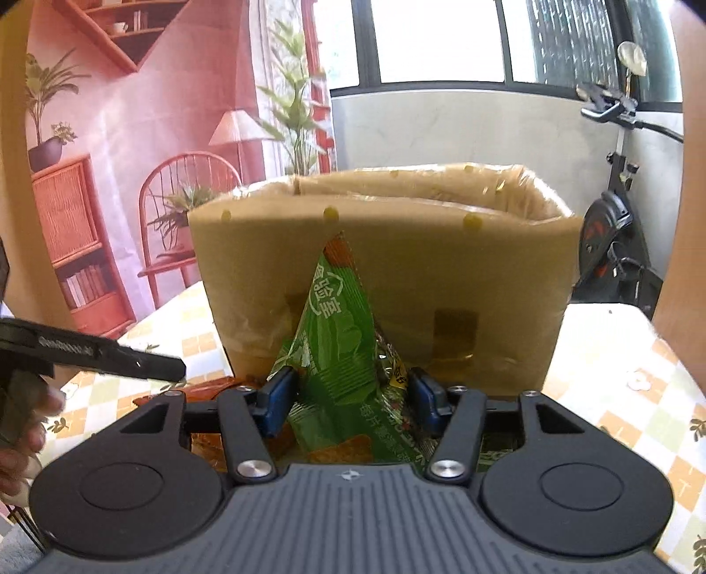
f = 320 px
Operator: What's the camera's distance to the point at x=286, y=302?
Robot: 24.8 centimeters
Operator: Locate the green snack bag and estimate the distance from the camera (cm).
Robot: x=340, y=335, 11.6 centimeters
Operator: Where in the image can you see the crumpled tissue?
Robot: not found
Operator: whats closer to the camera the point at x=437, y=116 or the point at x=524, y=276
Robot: the point at x=524, y=276
